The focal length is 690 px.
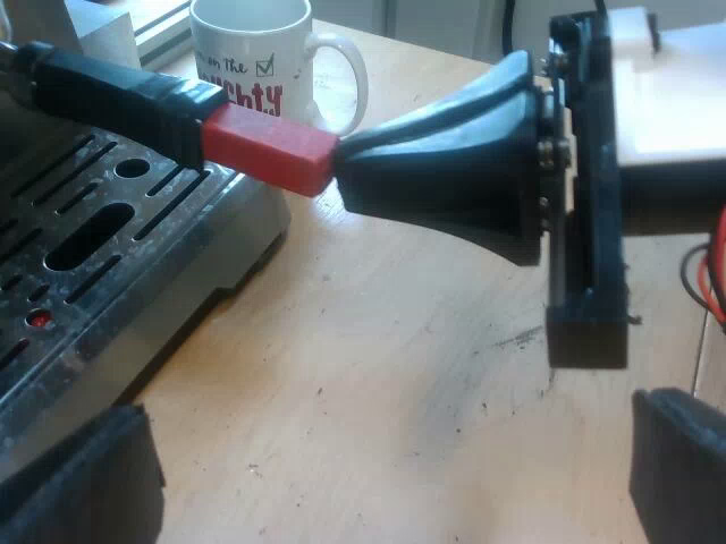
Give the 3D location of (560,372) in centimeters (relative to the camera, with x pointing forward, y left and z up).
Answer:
(37.2, -10.2, -4.5)

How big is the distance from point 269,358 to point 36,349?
4.51 inches

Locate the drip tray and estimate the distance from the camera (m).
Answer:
(102, 244), 0.357 m

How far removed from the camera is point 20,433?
273 mm

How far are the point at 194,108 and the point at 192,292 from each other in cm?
13.0

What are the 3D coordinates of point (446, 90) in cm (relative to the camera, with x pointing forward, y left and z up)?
(58.6, -6.3, 16.9)

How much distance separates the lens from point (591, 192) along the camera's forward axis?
184mm

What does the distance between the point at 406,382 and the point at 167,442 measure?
12.2 centimetres

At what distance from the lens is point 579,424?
34.8cm

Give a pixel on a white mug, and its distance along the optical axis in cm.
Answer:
(256, 56), 44.4 cm

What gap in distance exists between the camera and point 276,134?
0.24 m

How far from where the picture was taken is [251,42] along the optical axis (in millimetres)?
438

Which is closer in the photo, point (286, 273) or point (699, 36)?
point (699, 36)

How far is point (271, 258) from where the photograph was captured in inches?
16.72

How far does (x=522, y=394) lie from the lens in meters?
0.36

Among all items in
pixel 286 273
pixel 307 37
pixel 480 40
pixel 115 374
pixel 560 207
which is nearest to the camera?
pixel 560 207

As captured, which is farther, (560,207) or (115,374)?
(115,374)

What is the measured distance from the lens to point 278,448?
0.33 m

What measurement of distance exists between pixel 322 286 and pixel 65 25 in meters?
0.22
